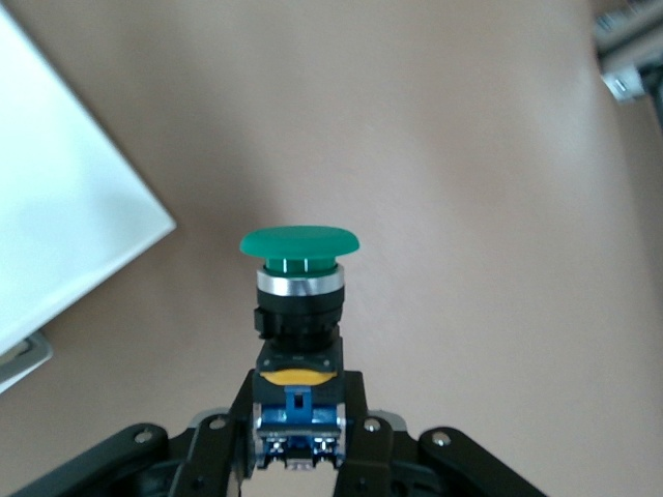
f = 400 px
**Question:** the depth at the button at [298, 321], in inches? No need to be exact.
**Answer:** 5

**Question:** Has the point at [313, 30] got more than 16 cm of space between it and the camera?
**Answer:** yes

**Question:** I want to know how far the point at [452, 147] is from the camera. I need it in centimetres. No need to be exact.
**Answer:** 37

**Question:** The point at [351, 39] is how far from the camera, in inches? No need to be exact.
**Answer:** 14

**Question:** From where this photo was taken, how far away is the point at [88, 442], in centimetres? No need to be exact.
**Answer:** 36

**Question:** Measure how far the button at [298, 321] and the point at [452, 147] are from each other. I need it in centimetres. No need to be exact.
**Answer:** 29

